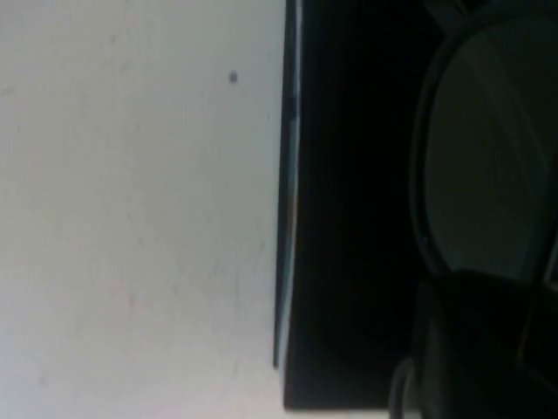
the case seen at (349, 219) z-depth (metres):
0.169
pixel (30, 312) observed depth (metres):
0.216
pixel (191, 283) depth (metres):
0.215
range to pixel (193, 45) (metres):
0.203
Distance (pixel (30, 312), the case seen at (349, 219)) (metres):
0.137
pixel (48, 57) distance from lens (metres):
0.202
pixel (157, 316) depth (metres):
0.217
